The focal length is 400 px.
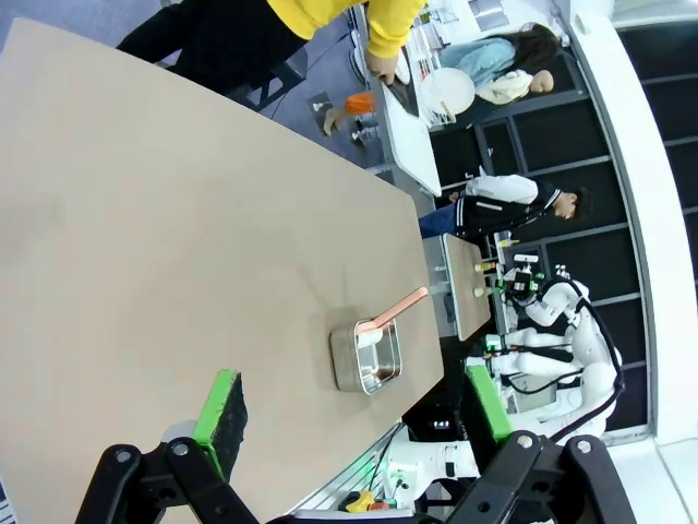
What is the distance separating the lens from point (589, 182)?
3425 mm

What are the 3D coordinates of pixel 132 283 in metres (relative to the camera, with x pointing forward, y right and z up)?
(0.353, -0.213, -0.015)

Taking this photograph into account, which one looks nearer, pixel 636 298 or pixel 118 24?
pixel 118 24

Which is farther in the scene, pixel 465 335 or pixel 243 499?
pixel 465 335

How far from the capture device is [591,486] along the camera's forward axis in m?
0.073

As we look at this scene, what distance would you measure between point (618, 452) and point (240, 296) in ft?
14.946

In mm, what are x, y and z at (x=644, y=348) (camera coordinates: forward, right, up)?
(3276, 3106, -847)

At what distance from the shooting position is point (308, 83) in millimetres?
2505

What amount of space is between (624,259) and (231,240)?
408.6cm

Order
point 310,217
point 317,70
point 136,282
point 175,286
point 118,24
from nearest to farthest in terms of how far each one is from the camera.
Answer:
point 136,282
point 175,286
point 310,217
point 118,24
point 317,70

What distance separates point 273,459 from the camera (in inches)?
18.81

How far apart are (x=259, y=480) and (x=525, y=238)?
155.51 inches

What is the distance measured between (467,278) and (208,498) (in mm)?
2326

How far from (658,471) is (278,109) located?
4527mm

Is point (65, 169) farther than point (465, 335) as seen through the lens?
No

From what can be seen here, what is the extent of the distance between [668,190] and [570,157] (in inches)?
42.72

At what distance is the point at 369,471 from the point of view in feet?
3.190

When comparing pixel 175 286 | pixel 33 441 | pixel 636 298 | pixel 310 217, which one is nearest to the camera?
pixel 33 441

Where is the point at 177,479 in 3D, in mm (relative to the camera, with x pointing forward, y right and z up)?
(85, -44, -54)

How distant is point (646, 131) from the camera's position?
113.79 inches

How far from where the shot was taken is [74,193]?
30.5 cm

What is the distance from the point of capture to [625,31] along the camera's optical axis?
2887 mm

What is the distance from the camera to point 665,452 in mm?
2835
